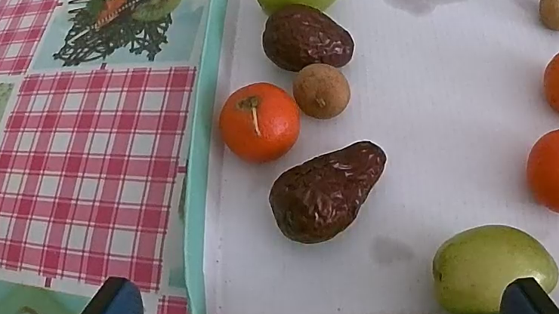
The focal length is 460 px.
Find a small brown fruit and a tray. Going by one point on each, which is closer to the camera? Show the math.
Small brown fruit: at (322, 90), depth ≈ 20.2 cm
Tray: at (464, 66), depth ≈ 22.9 cm
Depths: 20.2 < 22.9
Closer to the camera: small brown fruit
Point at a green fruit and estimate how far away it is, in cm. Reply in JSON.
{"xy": [481, 260], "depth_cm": 15.6}
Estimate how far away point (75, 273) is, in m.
0.189
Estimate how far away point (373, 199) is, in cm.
20.0
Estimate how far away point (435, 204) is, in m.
0.198
